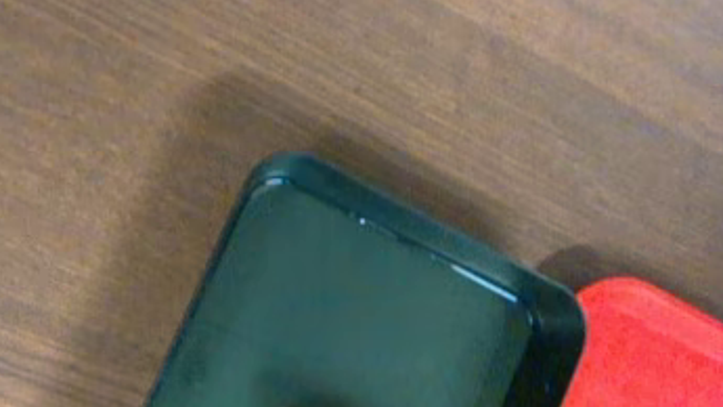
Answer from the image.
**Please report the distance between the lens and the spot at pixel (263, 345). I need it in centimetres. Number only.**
33.3

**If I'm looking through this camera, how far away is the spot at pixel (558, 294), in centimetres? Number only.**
35.4

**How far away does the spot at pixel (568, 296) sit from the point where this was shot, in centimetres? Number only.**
35.1

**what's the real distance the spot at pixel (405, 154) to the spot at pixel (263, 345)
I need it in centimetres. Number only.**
12.7

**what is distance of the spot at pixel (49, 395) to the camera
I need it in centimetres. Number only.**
29.9

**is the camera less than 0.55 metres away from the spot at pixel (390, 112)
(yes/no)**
yes

